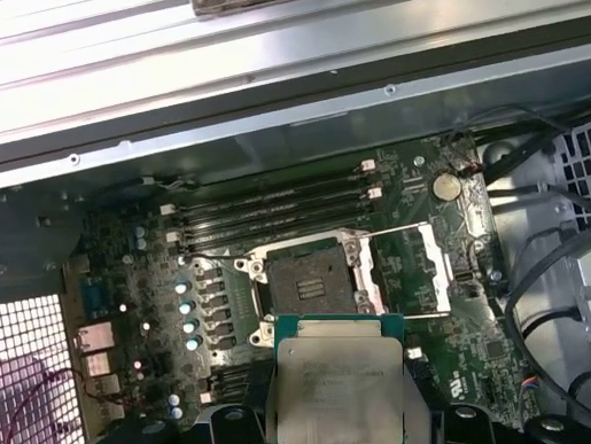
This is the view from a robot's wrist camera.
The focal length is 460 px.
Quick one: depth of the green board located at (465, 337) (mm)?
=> The green board located at (465, 337) sits about 329mm away.
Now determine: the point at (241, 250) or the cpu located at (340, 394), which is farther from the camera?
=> The point at (241, 250) sits farther back.
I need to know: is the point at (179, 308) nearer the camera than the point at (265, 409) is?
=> no
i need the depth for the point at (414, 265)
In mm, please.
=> Somewhere near 332mm.
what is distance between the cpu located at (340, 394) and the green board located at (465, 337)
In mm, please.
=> Just about 205mm.
